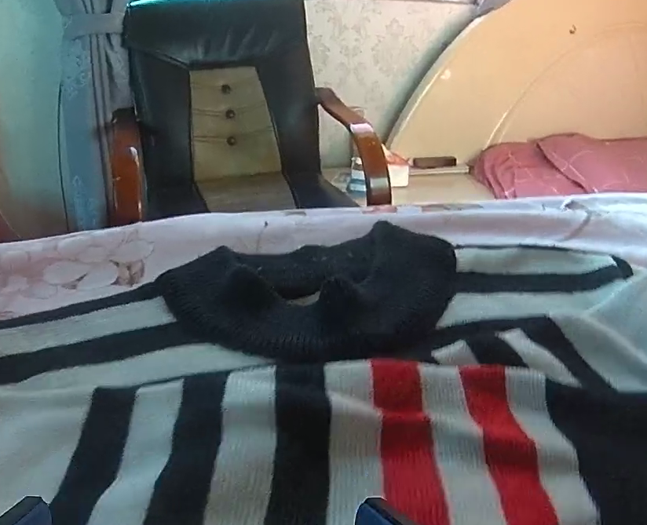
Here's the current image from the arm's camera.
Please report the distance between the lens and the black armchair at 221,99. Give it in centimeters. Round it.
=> 143cm
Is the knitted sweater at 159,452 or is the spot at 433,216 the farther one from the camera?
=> The spot at 433,216
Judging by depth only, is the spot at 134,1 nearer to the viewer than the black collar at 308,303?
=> No
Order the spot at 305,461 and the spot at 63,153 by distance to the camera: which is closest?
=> The spot at 305,461
